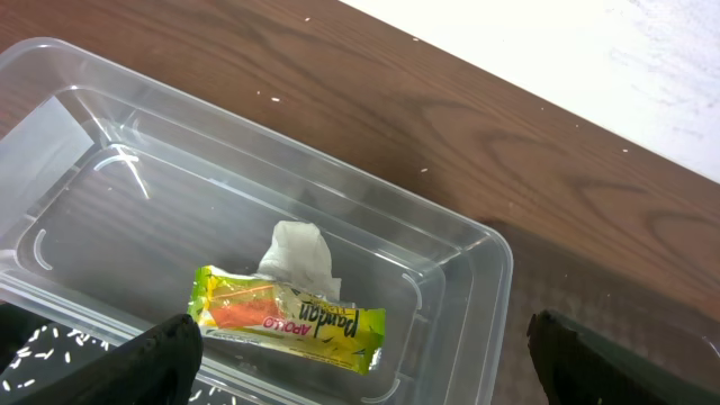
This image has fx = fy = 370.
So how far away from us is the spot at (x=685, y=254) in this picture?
39.3 cm
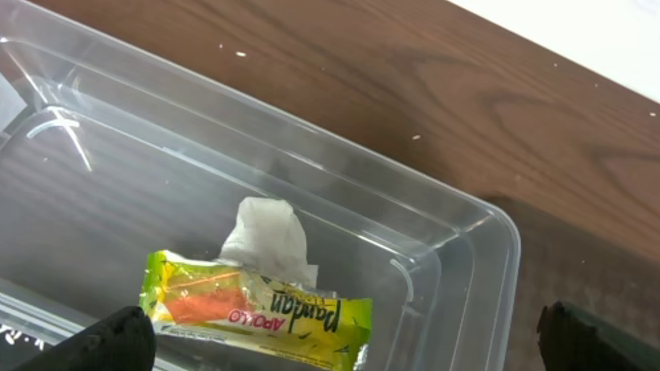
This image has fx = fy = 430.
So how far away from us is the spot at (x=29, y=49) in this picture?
25.8 cm
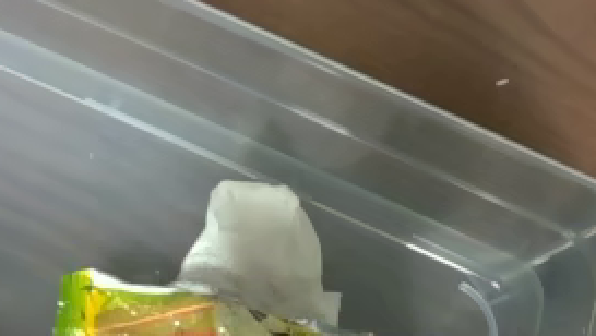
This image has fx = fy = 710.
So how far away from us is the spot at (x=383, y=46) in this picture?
35.5 cm
